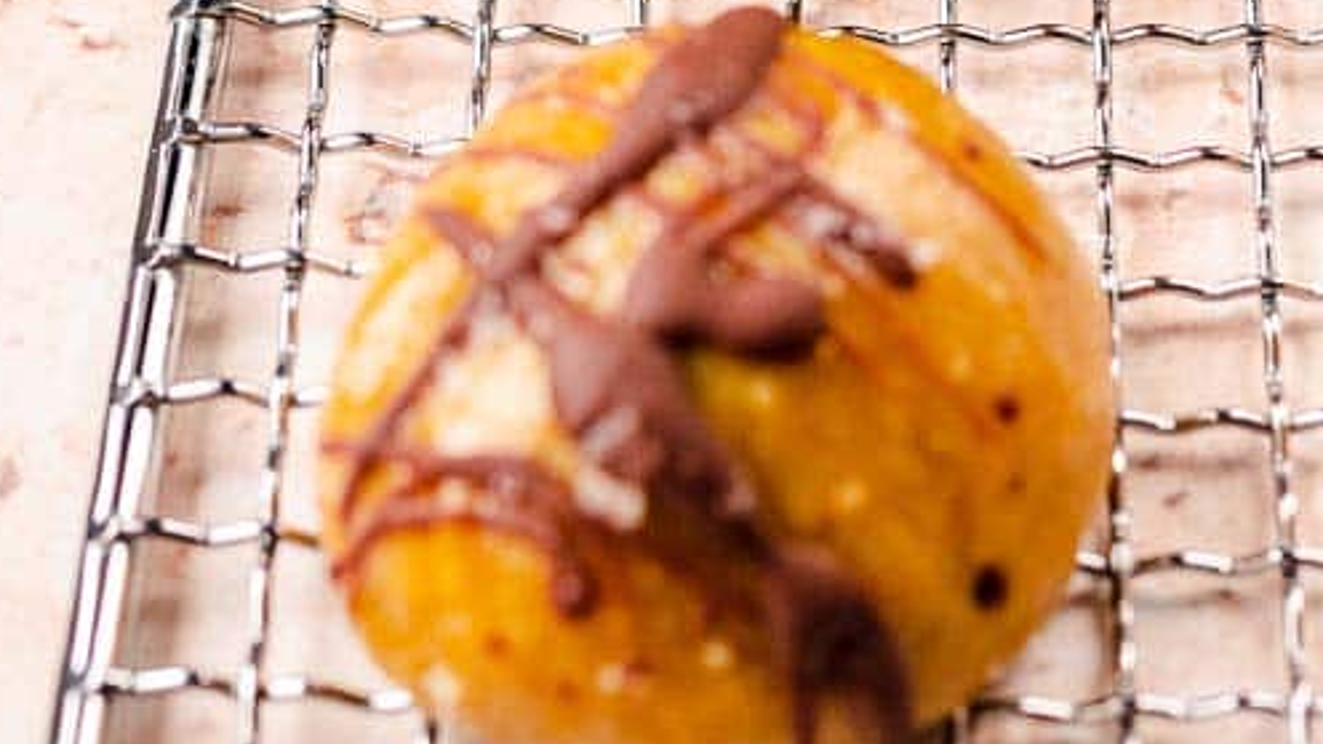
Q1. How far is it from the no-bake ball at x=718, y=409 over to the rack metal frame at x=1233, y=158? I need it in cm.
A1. 5.8 cm

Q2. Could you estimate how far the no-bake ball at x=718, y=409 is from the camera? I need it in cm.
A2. 34.6 cm

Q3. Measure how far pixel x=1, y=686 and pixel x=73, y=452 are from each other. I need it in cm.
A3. 1.8 cm

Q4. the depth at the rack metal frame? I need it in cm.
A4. 39.4 cm

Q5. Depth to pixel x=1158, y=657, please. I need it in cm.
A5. 36.8 cm

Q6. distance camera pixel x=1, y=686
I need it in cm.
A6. 36.7 cm

